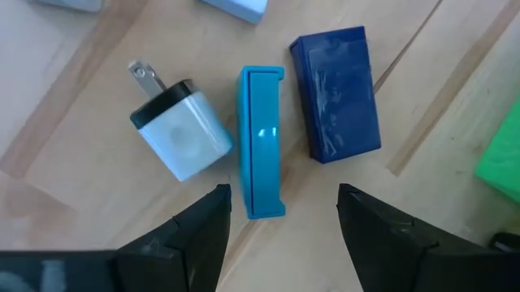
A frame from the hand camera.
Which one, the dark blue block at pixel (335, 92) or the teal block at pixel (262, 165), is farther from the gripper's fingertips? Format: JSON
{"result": "dark blue block"}
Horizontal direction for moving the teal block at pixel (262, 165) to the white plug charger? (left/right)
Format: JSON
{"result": "left"}
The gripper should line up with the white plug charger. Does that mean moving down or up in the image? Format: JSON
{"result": "up"}
